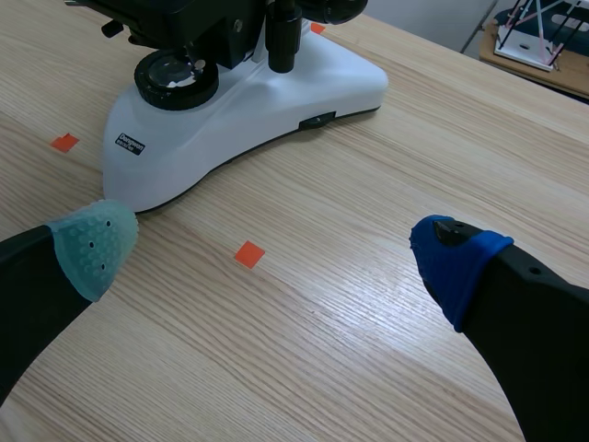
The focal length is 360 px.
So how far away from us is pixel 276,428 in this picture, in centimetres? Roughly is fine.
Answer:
Around 24 centimetres
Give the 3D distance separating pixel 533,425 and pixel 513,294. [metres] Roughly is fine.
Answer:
Around 0.03 metres
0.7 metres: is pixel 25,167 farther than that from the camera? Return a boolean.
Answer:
False
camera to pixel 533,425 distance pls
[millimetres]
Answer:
Around 72 millimetres
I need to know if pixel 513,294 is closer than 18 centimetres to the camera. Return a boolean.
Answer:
True
